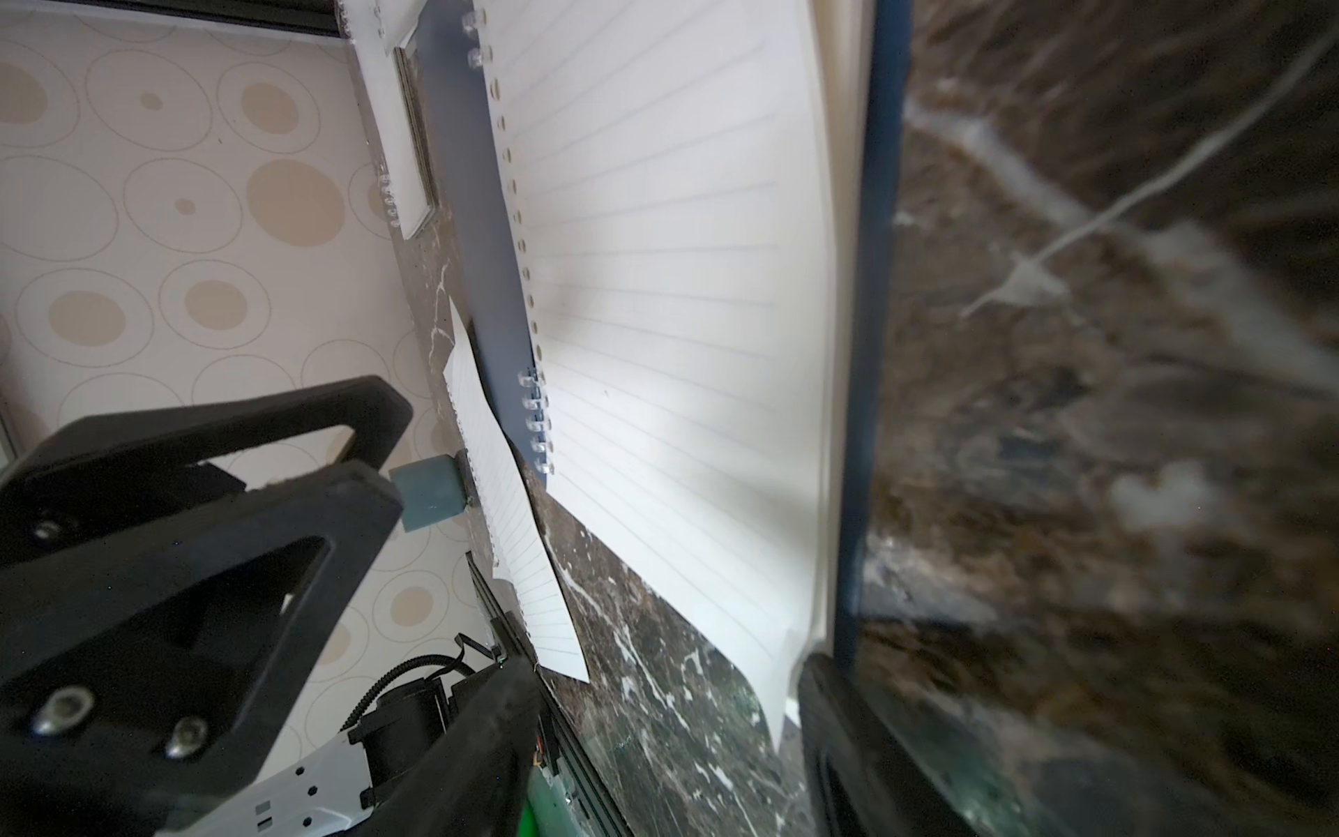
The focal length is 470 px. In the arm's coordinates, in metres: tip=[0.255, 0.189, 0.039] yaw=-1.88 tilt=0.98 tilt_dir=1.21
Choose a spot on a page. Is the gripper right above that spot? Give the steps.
Page: pixel (657, 106)
Going straight down, the gripper lands at: (773, 617)
Gap right in the image ~ -0.039 m
Gap up in the image ~ 0.100 m
Image right, in the arm's axes = (cos(yaw), sin(yaw)) = (cos(-1.88), sin(-1.88)) = (-0.304, -0.953)
Image up, in the arm's axes = (-sin(yaw), cos(yaw)) = (0.953, -0.304)
Move = gap right * image right + gap up * image up = -0.039 * (-0.304, -0.953) + 0.100 * (0.953, -0.304) = (0.107, 0.007) m
Goal = tip + move = (0.255, 0.189) + (0.107, 0.007) = (0.362, 0.196) m
Distance to move = sqrt(0.107**2 + 0.007**2) = 0.107 m
Lined up (within 0.02 m)? 0.107 >= 0.02, so no
